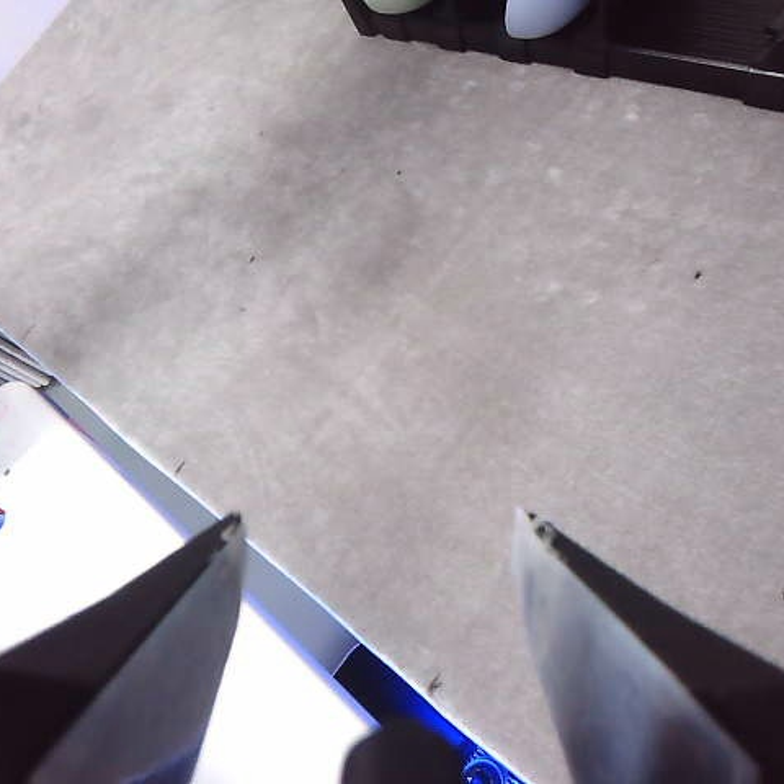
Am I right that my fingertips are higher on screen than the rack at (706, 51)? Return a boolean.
False

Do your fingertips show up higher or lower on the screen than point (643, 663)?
Higher

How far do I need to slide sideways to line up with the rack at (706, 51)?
181 mm right

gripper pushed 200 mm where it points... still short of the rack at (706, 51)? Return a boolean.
True

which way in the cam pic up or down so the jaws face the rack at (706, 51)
Up

